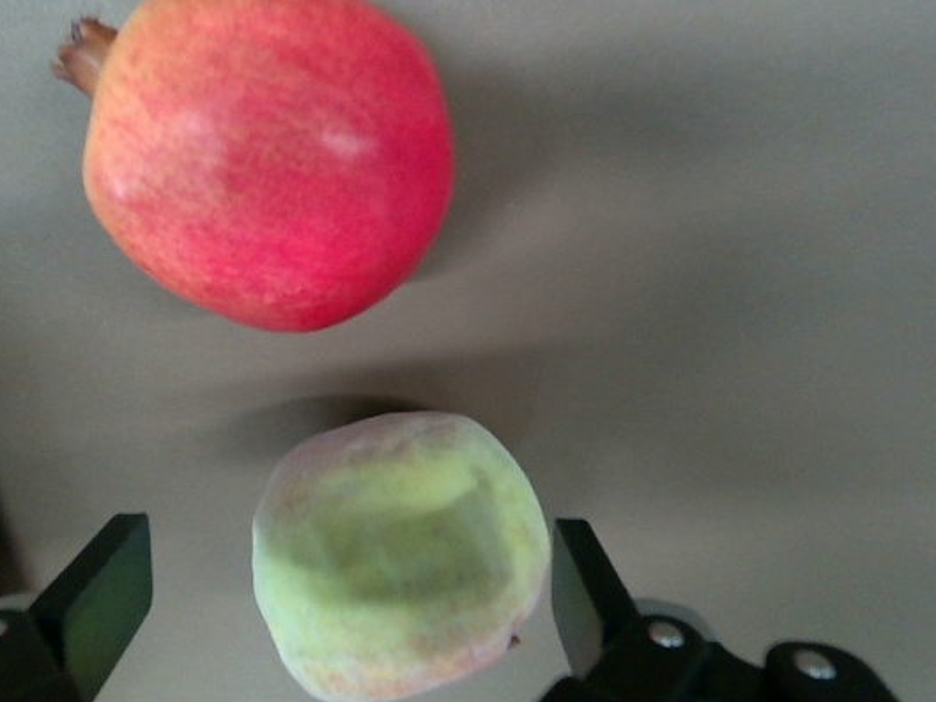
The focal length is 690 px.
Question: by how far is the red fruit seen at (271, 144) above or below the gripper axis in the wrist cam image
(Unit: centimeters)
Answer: up by 8.9 cm

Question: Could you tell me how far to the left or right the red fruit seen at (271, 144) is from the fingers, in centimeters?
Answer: left by 1.2 cm

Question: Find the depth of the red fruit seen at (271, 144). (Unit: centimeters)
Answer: 11.7 cm

